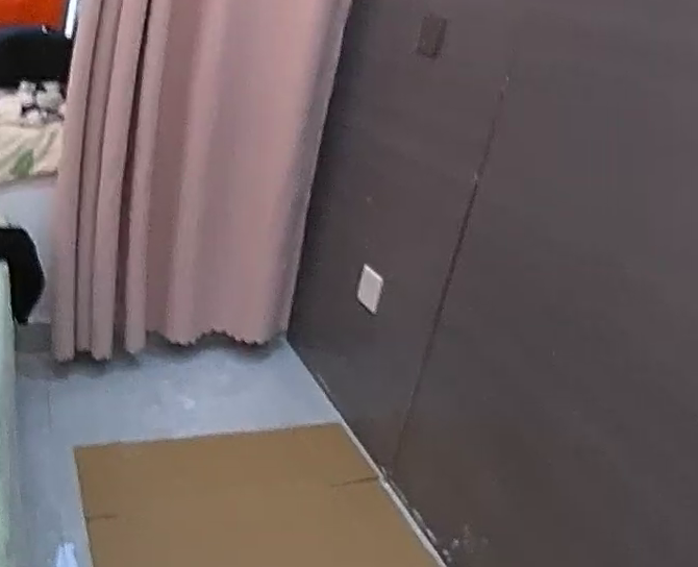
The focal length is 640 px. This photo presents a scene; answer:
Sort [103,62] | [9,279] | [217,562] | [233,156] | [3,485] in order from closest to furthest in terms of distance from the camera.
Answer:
[3,485], [217,562], [9,279], [103,62], [233,156]

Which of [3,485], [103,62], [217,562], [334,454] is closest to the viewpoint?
[3,485]

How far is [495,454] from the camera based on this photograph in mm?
1108

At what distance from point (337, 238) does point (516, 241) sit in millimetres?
686

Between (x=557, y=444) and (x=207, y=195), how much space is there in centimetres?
106.2

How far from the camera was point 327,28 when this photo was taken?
5.128 ft

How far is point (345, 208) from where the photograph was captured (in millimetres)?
1653

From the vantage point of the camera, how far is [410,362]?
1.366m

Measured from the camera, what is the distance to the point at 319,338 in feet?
5.811

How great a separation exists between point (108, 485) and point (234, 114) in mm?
934

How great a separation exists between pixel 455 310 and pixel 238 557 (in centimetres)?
63.7

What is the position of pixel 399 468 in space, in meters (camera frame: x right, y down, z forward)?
(0.114, 0.411, 1.390)

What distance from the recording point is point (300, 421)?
1.603 meters

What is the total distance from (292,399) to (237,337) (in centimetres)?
26.9

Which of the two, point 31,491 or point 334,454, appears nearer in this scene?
point 31,491

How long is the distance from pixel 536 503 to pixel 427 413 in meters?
0.350

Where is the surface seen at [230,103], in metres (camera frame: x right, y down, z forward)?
(-0.286, -0.461, 1.552)

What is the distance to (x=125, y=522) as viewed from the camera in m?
1.151

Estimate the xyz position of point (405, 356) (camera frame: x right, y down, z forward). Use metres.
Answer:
(0.123, 0.158, 1.386)

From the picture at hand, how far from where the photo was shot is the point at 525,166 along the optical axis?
1.081 m

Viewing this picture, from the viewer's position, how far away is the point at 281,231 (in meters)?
1.717

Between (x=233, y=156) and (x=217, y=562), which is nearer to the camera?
(x=217, y=562)

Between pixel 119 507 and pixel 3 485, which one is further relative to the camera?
pixel 119 507
